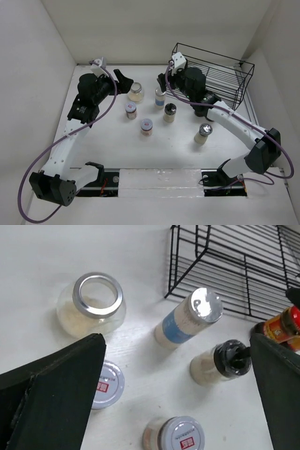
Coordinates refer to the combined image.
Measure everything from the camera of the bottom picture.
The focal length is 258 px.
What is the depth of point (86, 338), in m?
0.131
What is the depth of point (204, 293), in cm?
39.8
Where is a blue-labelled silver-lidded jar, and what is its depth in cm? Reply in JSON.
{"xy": [185, 321], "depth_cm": 39.8}
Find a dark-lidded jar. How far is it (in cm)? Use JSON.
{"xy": [221, 363], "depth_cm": 41.5}
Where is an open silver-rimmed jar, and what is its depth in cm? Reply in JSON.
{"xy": [96, 304], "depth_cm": 36.4}
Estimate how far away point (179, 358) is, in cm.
49.6
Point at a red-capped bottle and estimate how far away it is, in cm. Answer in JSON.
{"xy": [290, 328], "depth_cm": 51.0}
